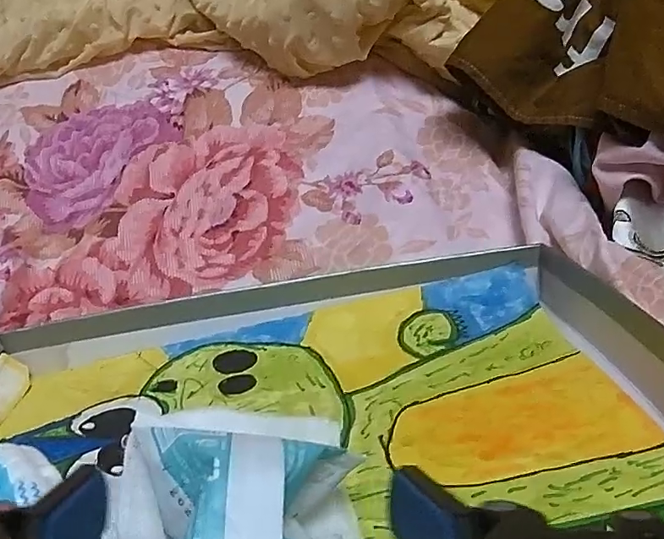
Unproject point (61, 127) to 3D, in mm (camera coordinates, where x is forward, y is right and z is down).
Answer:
(502, -231, -129)

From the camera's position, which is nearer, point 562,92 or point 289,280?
point 289,280

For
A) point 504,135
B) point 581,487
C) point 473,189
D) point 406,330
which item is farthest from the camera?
point 504,135

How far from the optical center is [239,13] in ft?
1.679

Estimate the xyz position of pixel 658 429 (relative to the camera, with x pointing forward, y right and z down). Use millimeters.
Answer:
(237, 142, 64)

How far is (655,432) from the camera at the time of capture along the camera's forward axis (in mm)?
236

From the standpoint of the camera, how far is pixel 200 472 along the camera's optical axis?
6.75 inches

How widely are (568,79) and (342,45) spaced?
0.187m

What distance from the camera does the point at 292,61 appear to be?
51.2 cm

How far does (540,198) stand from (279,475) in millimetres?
350

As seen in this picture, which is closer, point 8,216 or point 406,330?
point 406,330

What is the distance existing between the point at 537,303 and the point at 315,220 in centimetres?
17.2

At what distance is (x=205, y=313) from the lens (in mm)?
378

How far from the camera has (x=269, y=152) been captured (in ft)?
1.607

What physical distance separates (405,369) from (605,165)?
0.713 feet

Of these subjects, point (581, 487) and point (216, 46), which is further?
point (216, 46)

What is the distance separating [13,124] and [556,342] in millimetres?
470

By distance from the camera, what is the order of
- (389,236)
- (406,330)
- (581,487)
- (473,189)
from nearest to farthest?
(581,487) → (406,330) → (389,236) → (473,189)

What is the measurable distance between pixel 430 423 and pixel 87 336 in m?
0.221

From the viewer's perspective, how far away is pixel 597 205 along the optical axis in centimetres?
44.0

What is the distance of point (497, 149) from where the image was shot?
20.13 inches

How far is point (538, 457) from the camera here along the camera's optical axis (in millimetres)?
239

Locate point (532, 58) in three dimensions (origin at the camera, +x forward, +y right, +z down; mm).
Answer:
(464, 162, -168)
